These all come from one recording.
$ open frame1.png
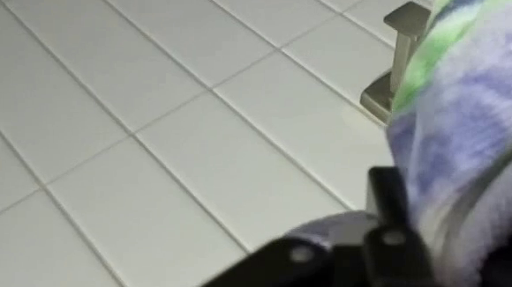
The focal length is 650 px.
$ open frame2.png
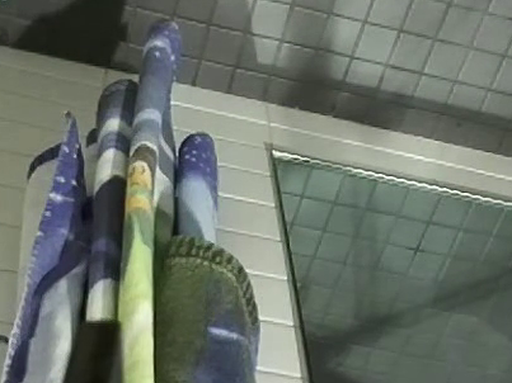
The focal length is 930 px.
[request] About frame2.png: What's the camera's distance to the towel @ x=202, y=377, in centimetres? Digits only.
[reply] 57.1
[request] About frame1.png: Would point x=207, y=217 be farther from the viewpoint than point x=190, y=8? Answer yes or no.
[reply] No
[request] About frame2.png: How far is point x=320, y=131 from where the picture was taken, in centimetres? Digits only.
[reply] 138.1
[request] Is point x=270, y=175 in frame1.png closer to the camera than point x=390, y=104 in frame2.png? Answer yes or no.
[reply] Yes
